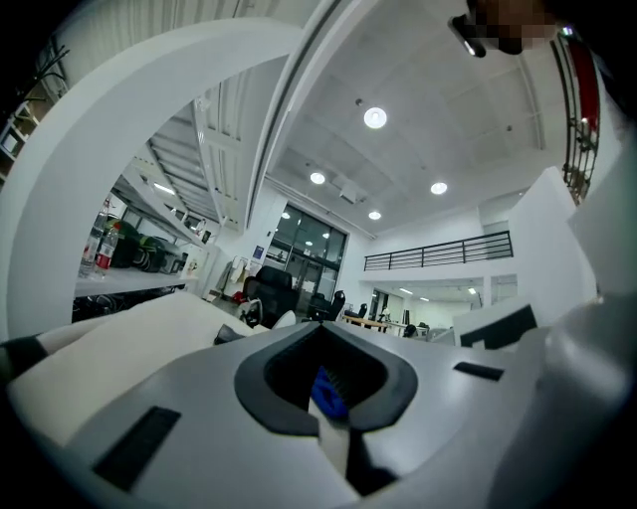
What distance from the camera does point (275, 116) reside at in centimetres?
135.2

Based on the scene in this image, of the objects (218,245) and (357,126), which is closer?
(357,126)

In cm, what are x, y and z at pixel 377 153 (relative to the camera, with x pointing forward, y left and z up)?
(428.5, -195.4, 319.5)

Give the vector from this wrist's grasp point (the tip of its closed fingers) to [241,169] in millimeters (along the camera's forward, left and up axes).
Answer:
(1845, 1172, 1264)

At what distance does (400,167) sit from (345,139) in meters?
2.084

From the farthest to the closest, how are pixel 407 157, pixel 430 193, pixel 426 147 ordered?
pixel 430 193 > pixel 407 157 > pixel 426 147

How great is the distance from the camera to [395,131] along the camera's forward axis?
343.5 cm

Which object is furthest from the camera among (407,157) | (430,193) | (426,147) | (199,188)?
(430,193)

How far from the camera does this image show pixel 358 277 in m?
6.804

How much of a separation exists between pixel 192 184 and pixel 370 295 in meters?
7.436

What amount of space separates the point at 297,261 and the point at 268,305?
15.863 feet

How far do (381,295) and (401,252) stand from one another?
250.9 cm

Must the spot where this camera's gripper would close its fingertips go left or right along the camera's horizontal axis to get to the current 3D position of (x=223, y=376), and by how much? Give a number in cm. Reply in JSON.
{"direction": "left", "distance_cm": 4.7}

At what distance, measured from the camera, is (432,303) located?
5.582 meters

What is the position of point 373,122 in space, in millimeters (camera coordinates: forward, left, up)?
(2725, -1267, 2935)

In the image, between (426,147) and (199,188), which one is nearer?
(199,188)

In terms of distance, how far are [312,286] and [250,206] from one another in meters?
3.960

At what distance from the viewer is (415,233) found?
551.8 cm

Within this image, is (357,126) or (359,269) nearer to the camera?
(357,126)

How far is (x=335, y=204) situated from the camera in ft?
22.073

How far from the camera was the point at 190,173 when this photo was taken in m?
0.918

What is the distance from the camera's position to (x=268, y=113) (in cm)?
110.8

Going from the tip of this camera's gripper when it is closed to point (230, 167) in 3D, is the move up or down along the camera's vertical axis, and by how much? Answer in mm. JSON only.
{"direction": "up", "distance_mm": 1543}

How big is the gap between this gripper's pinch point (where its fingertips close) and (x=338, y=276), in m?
6.526

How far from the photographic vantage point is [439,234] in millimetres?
4586

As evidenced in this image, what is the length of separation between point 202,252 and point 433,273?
7440mm

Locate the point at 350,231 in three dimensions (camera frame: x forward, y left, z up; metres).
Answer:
(7.136, -1.557, 0.903)
